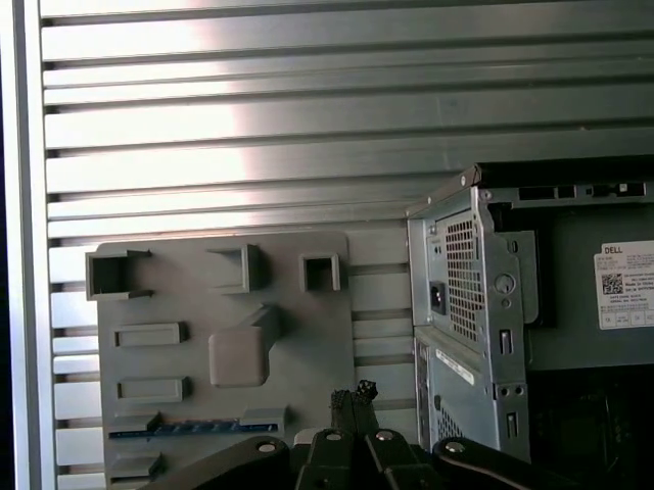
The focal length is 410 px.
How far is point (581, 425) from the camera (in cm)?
33.2
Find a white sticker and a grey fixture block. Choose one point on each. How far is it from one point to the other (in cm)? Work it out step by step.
White sticker: pixel (623, 264), depth ≈ 19.9 cm
Grey fixture block: pixel (239, 362), depth ≈ 20.9 cm
Offset in the image plane ≈ 20.0 cm
Depth offset = 20.9 - 19.9 = 1.0 cm
Total distance = √(offset in the image plane² + depth offset²) = √(20.0² + 1.0²) = 20.0 cm
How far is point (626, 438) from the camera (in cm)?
33.6
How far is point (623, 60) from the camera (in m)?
0.36
